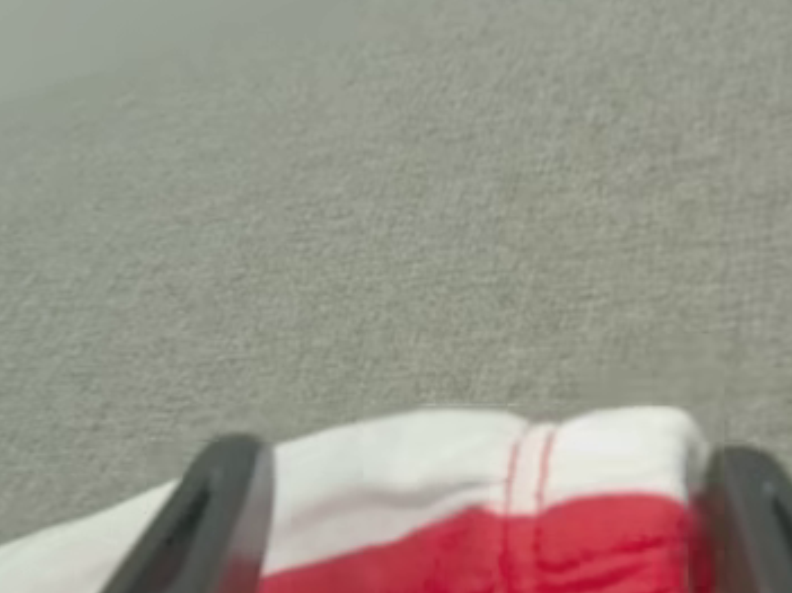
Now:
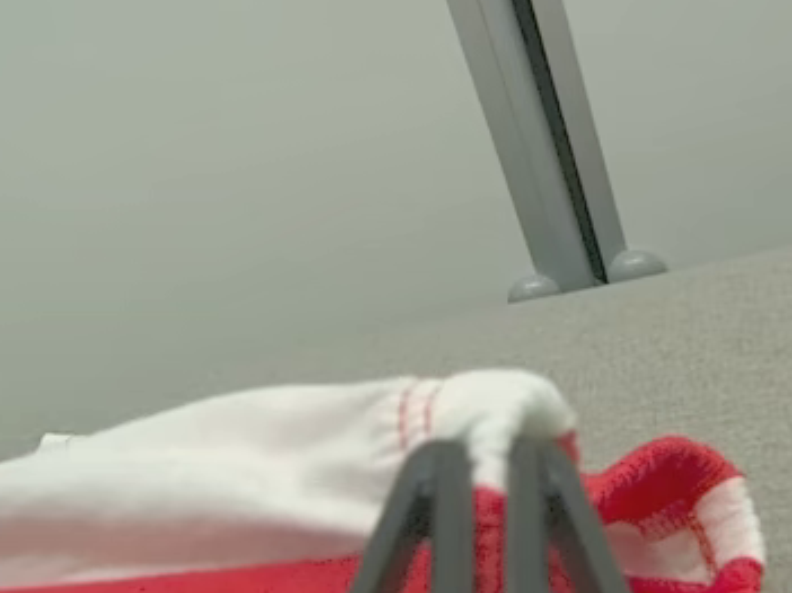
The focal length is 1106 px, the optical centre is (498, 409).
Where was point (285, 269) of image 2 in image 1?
out of view
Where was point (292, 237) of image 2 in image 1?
out of view
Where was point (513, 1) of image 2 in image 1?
out of view
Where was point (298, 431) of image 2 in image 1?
moved
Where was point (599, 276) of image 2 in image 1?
out of view
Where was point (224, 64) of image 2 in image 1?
out of view
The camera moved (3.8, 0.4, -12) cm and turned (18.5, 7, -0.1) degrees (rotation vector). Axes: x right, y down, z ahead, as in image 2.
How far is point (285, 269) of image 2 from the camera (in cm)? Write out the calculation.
Same point in image 1: out of view, so can't triangulate
Depth ≈ 76.1 cm
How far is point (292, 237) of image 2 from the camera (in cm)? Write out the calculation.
Same point in image 1: out of view, so can't triangulate
Depth ≈ 74.7 cm
